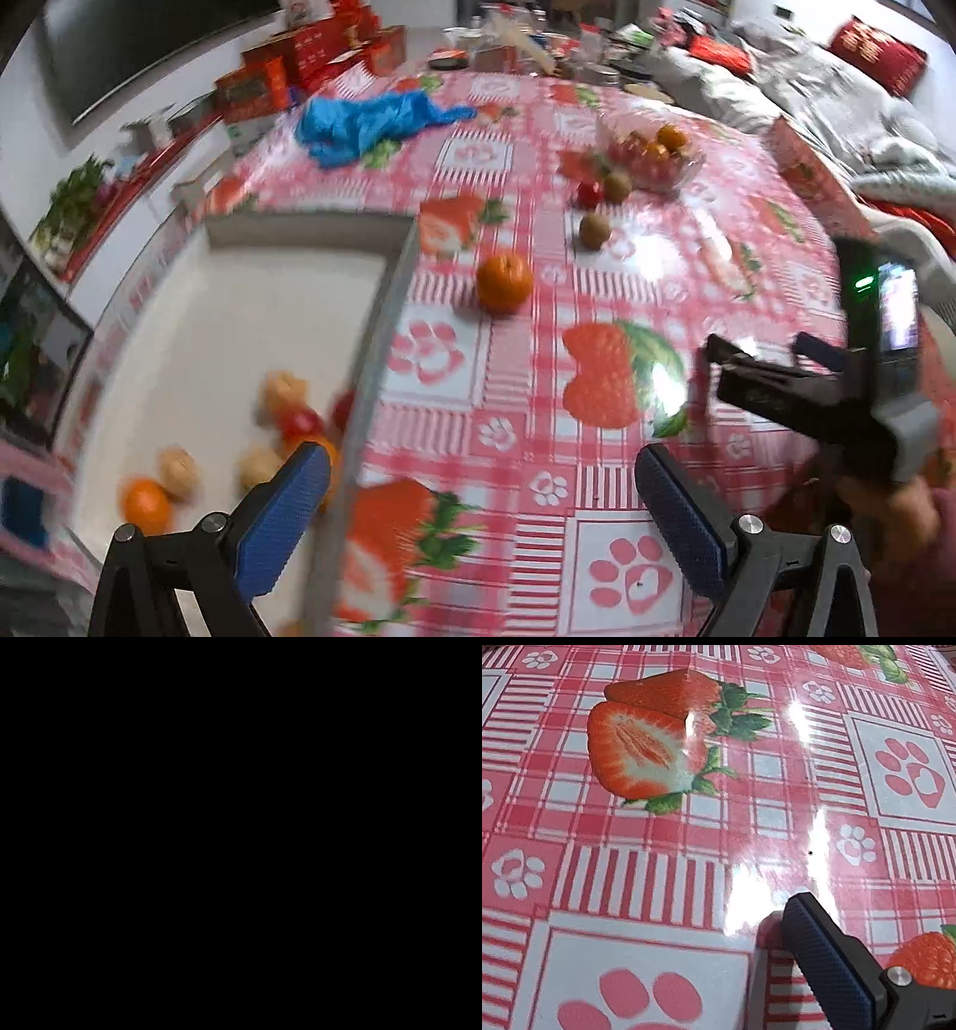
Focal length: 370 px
Q: I want to know how far point (610, 653) is from the camera. Measure in inches. A rough figure will do. Don't use digits.
A: seven inches
Q: I want to know how far point (505, 789) is from the camera. Measure in inches. A rough figure will do. Don't use digits.
A: five inches
Q: I want to know how far the bench at (755, 768) is from the camera. Measure in inches. A rough figure will do. Don't use digits.
A: six inches
